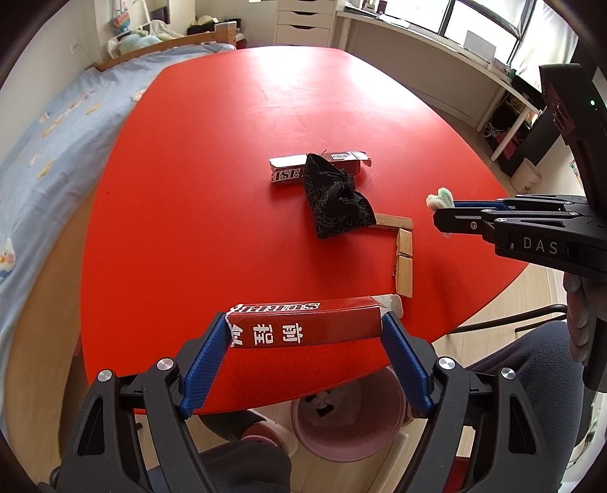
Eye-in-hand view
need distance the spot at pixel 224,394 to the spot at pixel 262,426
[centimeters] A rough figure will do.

41 cm

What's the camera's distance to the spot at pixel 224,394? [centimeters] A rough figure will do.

12 cm

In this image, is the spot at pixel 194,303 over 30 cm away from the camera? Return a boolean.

false

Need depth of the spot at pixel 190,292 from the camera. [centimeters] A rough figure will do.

14 cm

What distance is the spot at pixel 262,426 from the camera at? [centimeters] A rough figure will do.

41 cm

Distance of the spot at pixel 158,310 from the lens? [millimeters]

134 mm

